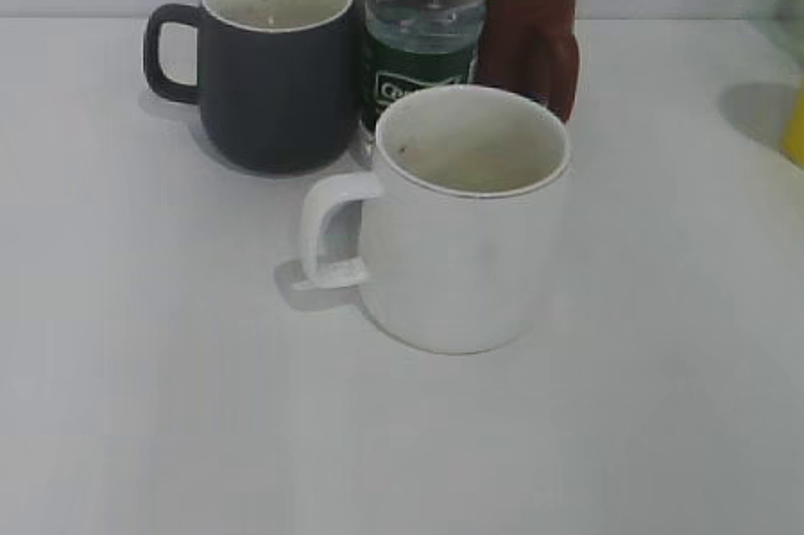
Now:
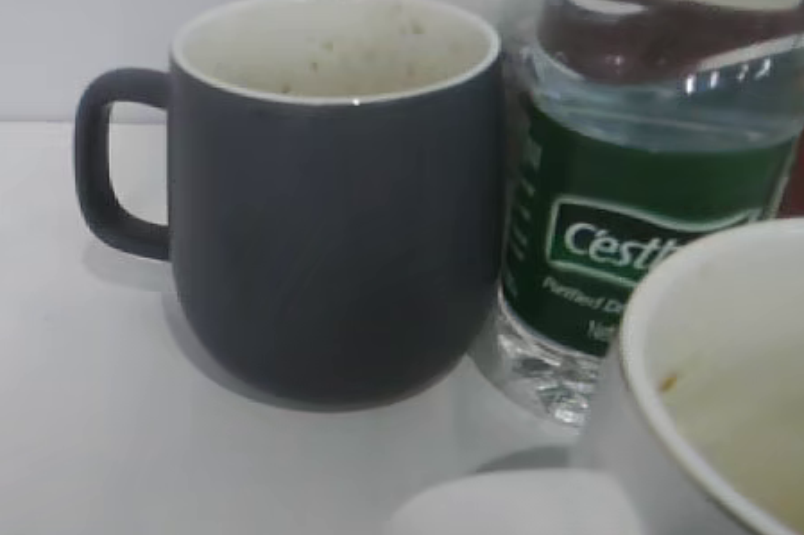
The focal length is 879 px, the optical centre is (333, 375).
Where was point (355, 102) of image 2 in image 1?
[288, 31]
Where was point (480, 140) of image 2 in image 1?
[345, 45]
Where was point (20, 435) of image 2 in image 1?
[135, 192]
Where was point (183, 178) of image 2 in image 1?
[208, 64]
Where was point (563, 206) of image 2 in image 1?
[379, 76]
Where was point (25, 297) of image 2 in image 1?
[115, 128]
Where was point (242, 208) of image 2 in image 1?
[239, 79]
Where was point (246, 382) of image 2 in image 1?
[239, 166]
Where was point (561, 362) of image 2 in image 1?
hidden
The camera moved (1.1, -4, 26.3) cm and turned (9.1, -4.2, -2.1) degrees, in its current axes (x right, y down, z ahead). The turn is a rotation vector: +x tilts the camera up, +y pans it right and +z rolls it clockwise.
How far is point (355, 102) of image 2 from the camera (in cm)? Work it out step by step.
In image 1: (288, 31)
Lens distortion: small
Without the rotation = (288, 31) rotated by (-9.1, 4.2, 2.1) degrees = (363, 184)
Disparity in y = 184 - 102 = 82 px
Pixels from centre = 184 - 375 = -191 px
Depth = (focal length * move down - pixels from centre * move ahead) / disparity = (879 * (-4) - (-191) * 26.3) / 82 = (-3516 - (-5023.3)) / 82 = 1507.3 / 82 = 18.4 cm
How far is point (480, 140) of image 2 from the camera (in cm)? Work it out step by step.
In image 1: (345, 45)
Lens distortion: small
Without the rotation = (345, 45) rotated by (-9.1, 4.2, 2.1) degrees = (417, 197)
Disparity in x = 417 - 480 = -63 px
Pixels from centre = 417 - 333 = 84 px
Depth = (focal length * move right - pixels from centre * move ahead) / disparity = (879 * 1.1 - 84 * 26.3) / (-63) = (966.9 - 2209.2) / (-63) = -1242.3 / (-63) = 19.7 cm
